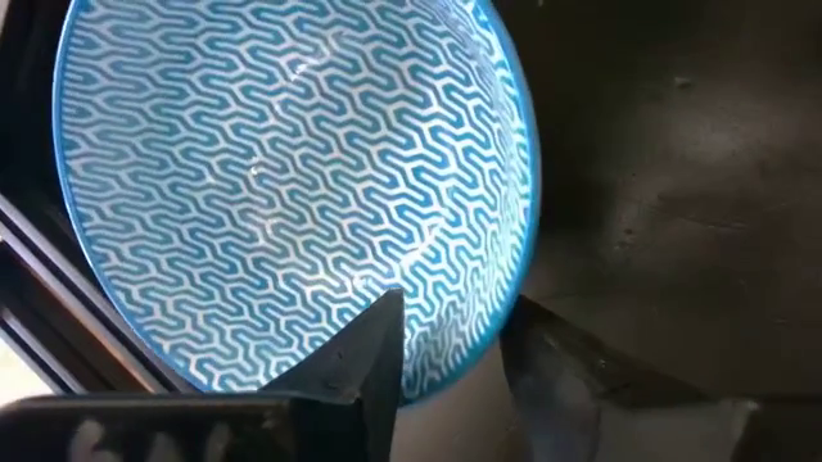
Identify whether the end effector should move up or down in the wrist image to point at the light-blue bowl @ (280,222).
=> up
Is the gripper going to be short of the light-blue bowl even after moving 1 cm in the direction it points? Reply YES or NO.
=> YES
Could you work out how far sideways the hand must move to line up with the light-blue bowl, in centimetres?
=> left: 5.3 cm
